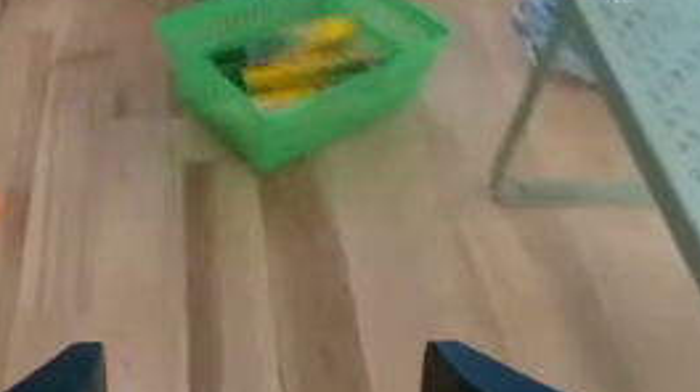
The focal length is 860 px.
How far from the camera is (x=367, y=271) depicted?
0.477 metres

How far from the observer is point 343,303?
0.459 m

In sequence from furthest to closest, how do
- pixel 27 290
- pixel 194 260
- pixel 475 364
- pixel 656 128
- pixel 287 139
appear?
pixel 287 139
pixel 194 260
pixel 27 290
pixel 656 128
pixel 475 364

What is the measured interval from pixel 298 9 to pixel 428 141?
0.420 feet

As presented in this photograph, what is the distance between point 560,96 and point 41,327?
0.384m

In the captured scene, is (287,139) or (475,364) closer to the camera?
(475,364)

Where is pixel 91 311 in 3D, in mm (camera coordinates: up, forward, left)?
(-59, 426, 132)

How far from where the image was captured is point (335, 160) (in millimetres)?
539

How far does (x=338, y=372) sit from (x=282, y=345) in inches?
1.20

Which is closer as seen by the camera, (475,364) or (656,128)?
(475,364)

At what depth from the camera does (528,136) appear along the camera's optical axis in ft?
1.918

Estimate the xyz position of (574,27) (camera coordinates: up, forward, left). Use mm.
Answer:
(81, 443, -105)

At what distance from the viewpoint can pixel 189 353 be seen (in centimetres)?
41.9

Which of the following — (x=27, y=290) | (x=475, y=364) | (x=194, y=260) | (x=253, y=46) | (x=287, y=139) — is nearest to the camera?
(x=475, y=364)

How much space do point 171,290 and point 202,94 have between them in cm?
13.6

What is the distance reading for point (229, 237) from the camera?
479 millimetres

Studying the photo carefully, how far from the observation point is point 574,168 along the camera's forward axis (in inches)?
22.31

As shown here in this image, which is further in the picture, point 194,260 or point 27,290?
point 194,260

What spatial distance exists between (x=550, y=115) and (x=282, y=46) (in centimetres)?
18.5

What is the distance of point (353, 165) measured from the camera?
1.764 ft

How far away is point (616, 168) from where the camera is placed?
573mm

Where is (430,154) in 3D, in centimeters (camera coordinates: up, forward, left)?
(2.5, 55.7, -4.8)

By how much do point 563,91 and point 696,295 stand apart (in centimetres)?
17.9
